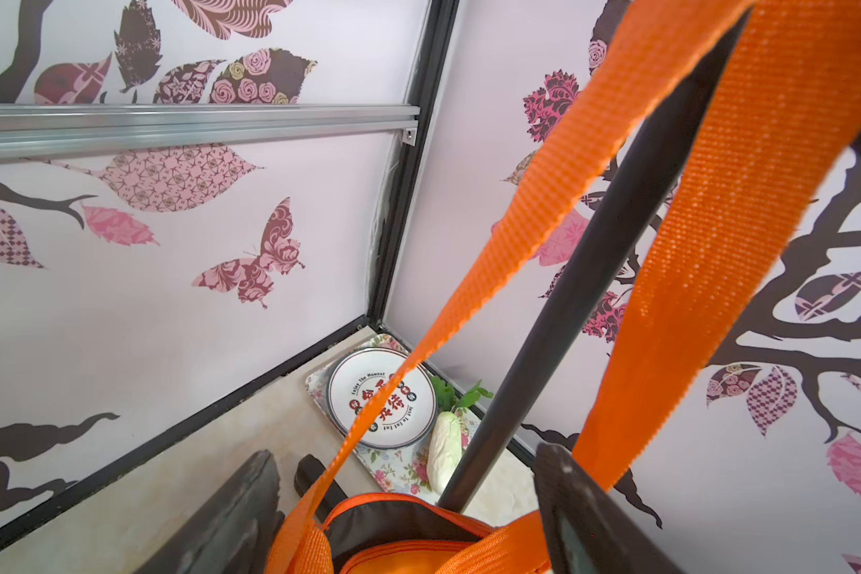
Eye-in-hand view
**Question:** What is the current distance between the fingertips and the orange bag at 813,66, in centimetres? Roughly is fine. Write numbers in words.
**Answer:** Thirteen centimetres.

